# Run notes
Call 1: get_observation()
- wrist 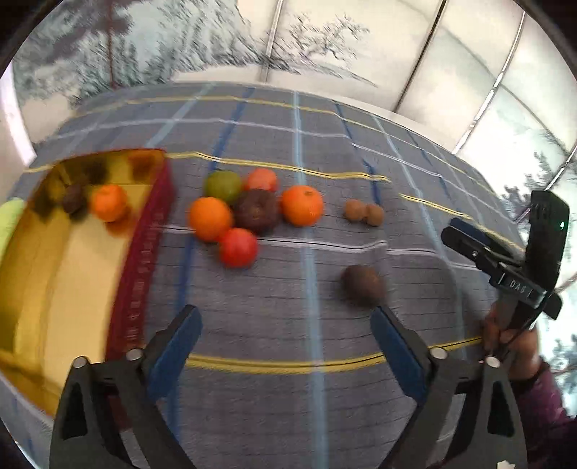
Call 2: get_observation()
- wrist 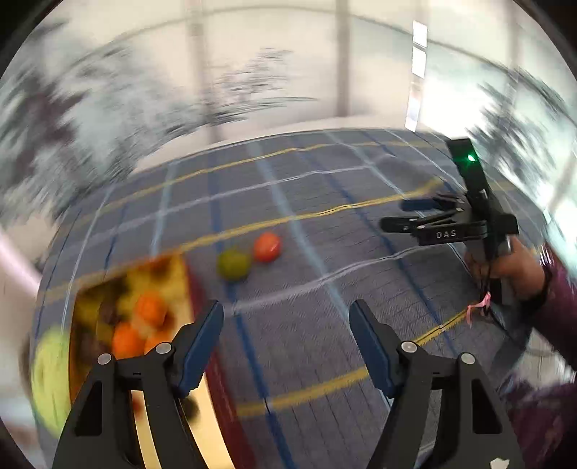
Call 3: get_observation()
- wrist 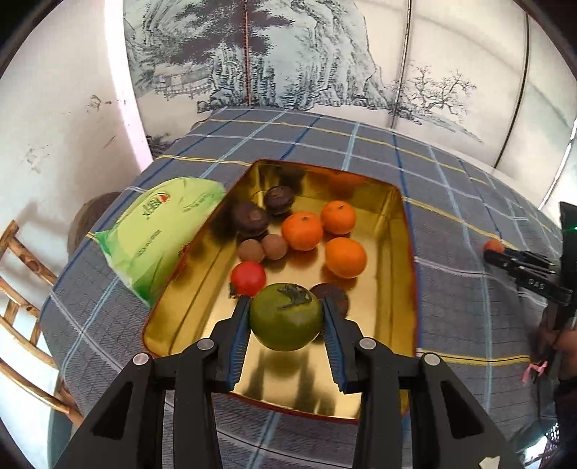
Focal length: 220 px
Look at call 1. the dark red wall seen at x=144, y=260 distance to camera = 0.144 m
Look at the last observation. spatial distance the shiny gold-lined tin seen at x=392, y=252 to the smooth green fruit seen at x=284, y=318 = 0.165 m
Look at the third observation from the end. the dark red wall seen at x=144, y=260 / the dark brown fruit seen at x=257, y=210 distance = 0.102 m
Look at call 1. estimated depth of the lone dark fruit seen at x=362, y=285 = 0.164 m
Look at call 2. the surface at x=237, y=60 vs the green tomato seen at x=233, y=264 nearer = the green tomato seen at x=233, y=264
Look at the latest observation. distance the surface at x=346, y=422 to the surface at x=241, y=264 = 0.142 m
